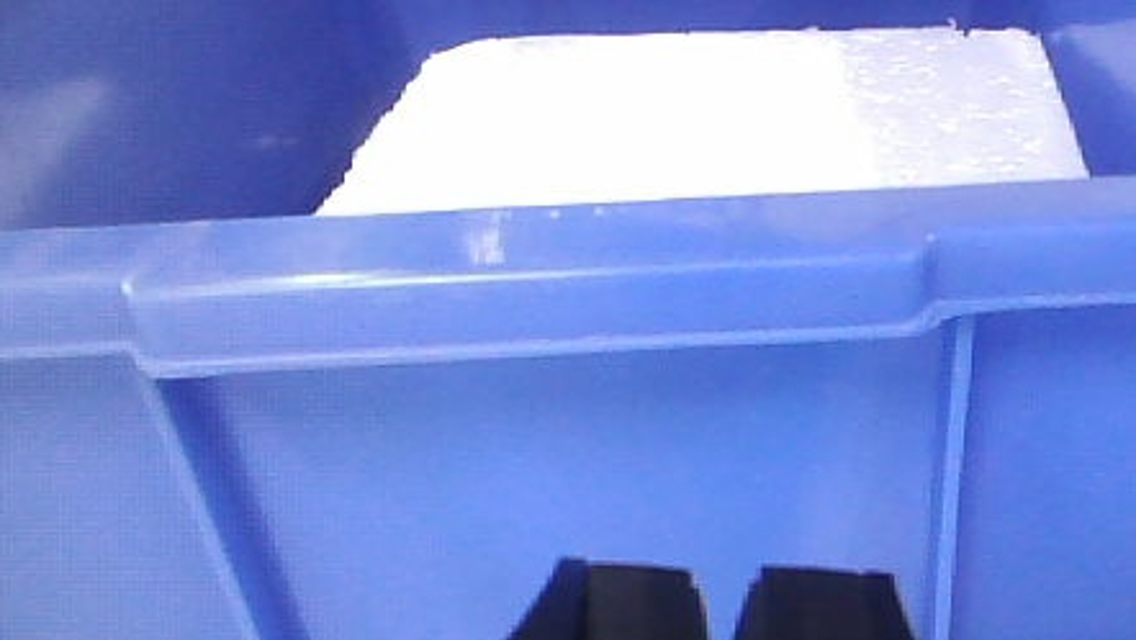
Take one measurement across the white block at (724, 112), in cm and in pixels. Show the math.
Physical span ~ 24.9 cm
Endpoints: (375, 128), (1061, 98)
Span in pixels = sqrt((1061 - 375)**2 + (128 - 98)**2) = 687 px
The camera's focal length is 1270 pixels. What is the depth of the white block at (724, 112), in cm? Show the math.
Distance = focal length * physical span / span in pixels = 1270 * 24.9 / 687 = 46.0 cm
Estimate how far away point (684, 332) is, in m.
0.184
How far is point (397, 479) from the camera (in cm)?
22.9
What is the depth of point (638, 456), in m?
0.224
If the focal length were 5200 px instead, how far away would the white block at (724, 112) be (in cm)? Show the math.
Distance = focal length * physical span / span in pixels = 5200 * 24.9 / 687 = 188.5 cm
